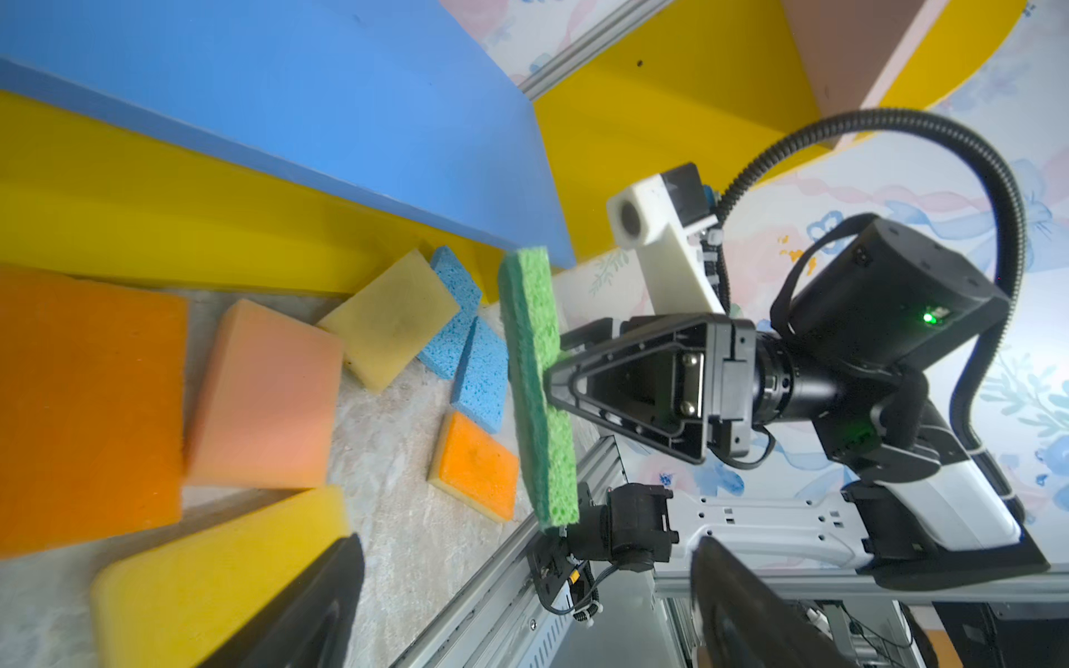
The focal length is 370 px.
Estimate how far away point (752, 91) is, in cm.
35.1
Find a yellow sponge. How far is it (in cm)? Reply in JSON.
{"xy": [391, 318], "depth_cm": 32.6}
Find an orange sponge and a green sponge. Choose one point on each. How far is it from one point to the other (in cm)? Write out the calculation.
Orange sponge: at (91, 339), depth ≈ 17.9 cm
Green sponge: at (529, 307), depth ≈ 16.1 cm
Gap across the image ≈ 21.0 cm
Depth gap = 17.9 - 16.1 = 1.8 cm
Straight-line distance = √(gap across the image² + depth gap²) = √(21.0² + 1.8²) = 21.1 cm
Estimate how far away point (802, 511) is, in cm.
43.1
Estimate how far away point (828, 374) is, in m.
0.219
